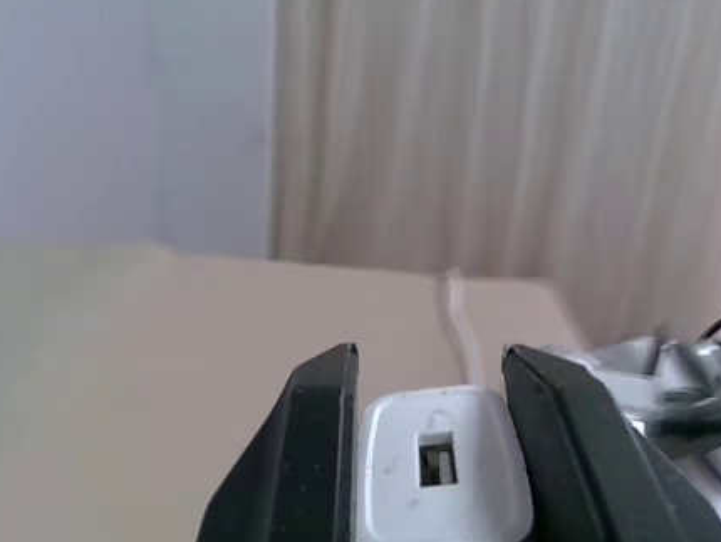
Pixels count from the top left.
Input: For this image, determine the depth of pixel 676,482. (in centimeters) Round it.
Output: approx. 6cm
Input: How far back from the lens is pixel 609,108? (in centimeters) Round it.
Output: approx. 143cm
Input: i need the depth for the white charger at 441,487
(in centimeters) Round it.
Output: approx. 8cm
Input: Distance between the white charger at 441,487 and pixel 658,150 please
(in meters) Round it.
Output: approx. 1.52m
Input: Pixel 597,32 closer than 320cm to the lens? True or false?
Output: true
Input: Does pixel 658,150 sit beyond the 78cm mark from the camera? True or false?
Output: true
